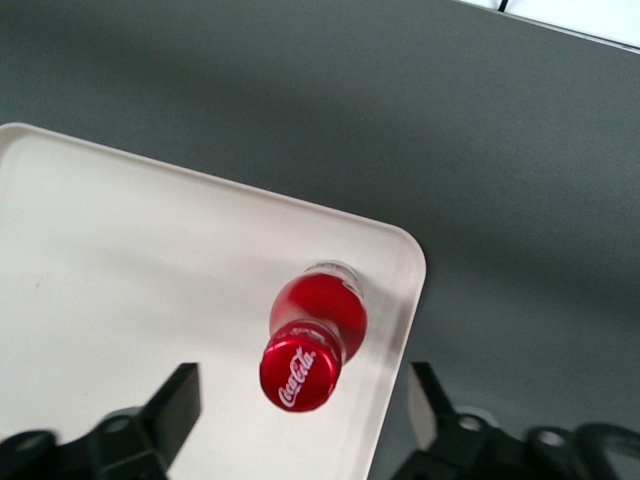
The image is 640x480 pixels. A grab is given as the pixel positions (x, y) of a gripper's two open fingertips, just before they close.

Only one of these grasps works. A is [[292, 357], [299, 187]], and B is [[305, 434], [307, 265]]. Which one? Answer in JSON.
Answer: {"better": "B", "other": "finger_hits_object"}

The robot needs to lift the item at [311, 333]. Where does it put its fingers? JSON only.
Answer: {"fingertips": [[249, 334], [360, 365]]}

